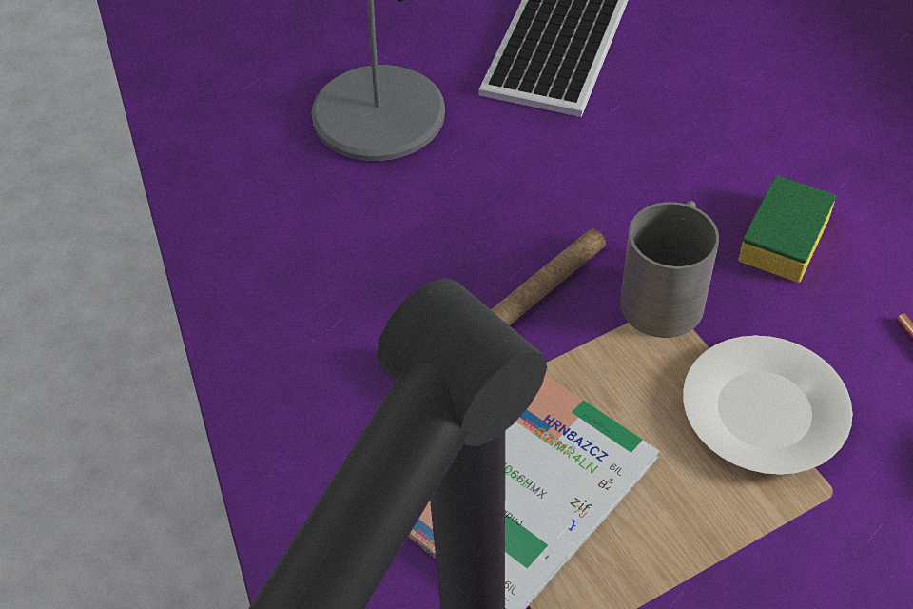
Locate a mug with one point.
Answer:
(664, 287)

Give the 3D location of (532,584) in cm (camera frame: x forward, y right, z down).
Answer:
(108.7, 6.7, 24.8)

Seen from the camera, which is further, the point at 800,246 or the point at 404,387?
the point at 800,246

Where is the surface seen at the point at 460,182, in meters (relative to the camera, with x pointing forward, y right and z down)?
(1.416, 0.005, -0.141)

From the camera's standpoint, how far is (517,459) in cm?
116.9

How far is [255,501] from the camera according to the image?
1.160 metres

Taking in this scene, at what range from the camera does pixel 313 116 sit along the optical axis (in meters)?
1.470

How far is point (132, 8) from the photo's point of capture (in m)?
1.631

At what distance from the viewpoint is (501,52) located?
5.040 feet

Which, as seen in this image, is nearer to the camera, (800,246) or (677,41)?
(800,246)

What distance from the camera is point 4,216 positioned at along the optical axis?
255.1cm

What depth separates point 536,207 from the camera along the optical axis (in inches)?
54.67

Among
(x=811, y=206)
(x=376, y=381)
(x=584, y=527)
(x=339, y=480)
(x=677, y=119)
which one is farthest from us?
(x=677, y=119)

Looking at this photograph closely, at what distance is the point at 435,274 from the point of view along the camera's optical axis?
1330 millimetres

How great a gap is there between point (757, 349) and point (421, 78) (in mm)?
542

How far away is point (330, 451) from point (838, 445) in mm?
486

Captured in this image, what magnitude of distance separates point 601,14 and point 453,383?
113.8cm

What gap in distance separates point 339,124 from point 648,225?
0.414 m
